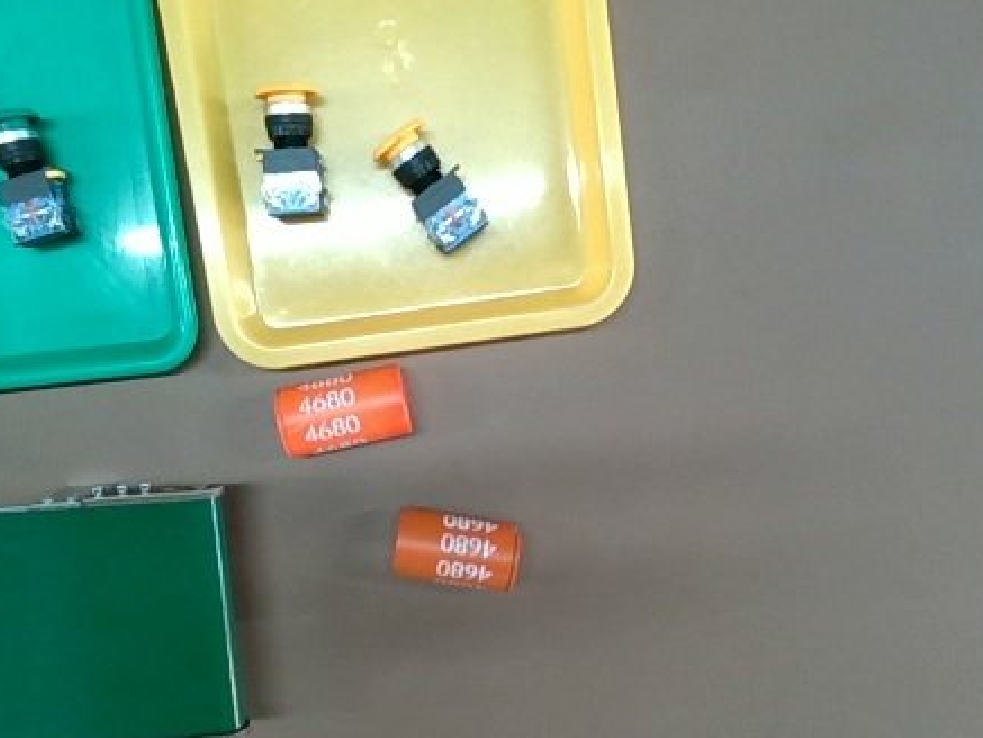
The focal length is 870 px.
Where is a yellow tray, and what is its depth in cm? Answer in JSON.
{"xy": [460, 21], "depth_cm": 54.5}
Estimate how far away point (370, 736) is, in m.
0.61
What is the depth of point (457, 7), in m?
0.54
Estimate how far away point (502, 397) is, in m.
0.58
